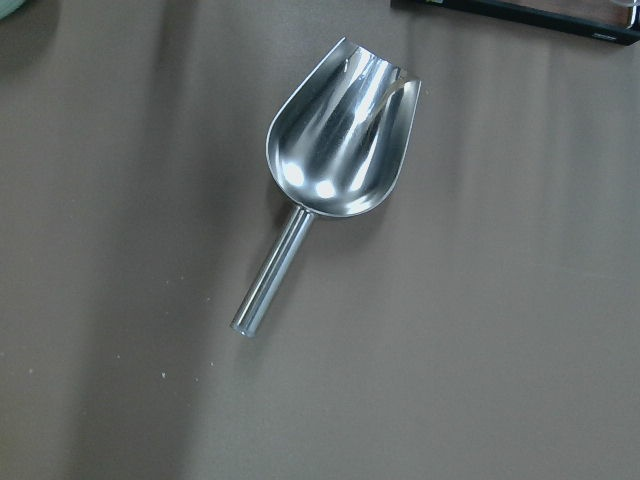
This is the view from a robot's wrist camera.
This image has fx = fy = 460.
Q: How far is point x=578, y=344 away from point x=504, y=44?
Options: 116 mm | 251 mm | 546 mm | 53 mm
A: 251 mm
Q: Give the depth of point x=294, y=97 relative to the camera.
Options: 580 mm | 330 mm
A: 330 mm
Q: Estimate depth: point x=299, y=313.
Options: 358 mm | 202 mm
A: 358 mm
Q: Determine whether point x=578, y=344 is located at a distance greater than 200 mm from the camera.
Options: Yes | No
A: Yes
